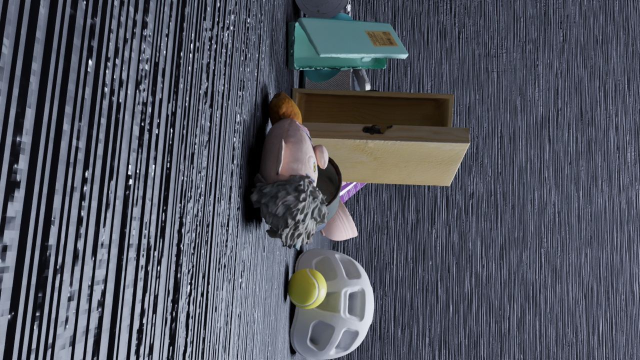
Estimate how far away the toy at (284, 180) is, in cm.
48.3
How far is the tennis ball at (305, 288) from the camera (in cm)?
75.8
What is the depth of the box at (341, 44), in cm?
66.8
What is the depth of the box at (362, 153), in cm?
68.9
